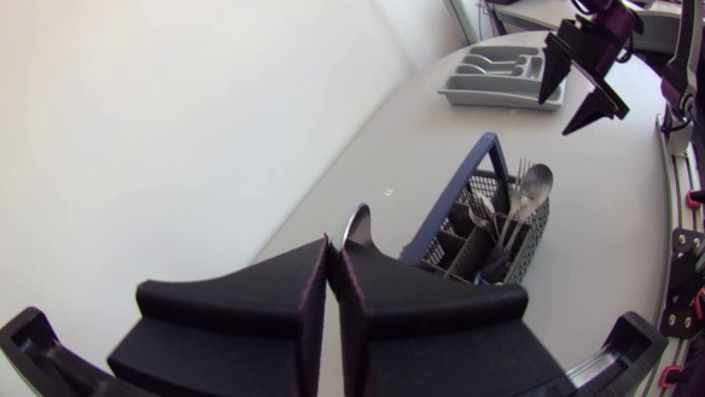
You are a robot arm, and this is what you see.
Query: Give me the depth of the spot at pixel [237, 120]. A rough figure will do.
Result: 25 inches or so.
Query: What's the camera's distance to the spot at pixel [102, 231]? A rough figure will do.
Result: About 18 inches.
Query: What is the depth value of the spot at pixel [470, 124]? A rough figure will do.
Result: Its depth is about 25 inches.
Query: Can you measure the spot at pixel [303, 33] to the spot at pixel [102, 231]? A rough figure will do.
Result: Somewhere around 31 inches.
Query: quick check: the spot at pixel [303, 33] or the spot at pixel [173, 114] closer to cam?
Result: That would be the spot at pixel [173, 114].
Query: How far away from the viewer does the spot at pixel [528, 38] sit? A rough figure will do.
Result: The camera is 28 inches from the spot at pixel [528, 38].
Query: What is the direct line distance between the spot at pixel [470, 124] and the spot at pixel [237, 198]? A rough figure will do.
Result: They're about 25 inches apart.
